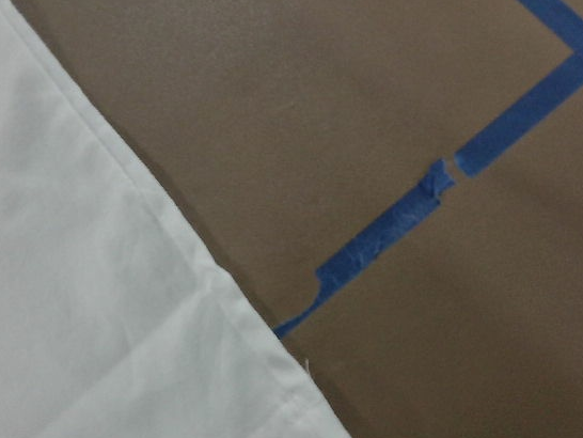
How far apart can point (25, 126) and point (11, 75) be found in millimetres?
23

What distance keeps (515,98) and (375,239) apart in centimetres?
6.6

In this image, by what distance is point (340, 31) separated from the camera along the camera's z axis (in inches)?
6.98

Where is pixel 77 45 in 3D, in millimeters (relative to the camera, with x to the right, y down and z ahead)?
(-84, -68, 192)

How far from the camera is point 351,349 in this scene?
16.0 cm

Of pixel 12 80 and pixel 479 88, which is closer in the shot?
pixel 479 88

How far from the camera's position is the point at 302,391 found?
0.158 meters

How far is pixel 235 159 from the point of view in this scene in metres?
0.175

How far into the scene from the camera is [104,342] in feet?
0.556

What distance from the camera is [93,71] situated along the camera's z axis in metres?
0.189

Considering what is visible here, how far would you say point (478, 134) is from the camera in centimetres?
16.5

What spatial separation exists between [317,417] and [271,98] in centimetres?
10.9

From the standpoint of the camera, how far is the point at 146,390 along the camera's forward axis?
16.5 centimetres

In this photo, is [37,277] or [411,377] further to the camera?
[37,277]

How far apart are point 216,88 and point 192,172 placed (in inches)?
1.29

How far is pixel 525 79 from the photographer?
0.542 ft

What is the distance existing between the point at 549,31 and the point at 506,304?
0.093 m

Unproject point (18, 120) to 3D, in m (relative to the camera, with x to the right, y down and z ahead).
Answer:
(-0.105, -0.038, 0.188)

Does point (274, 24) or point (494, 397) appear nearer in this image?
point (494, 397)

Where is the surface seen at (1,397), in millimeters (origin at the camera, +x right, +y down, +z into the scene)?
(-102, 63, 172)

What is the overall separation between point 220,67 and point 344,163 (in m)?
0.059
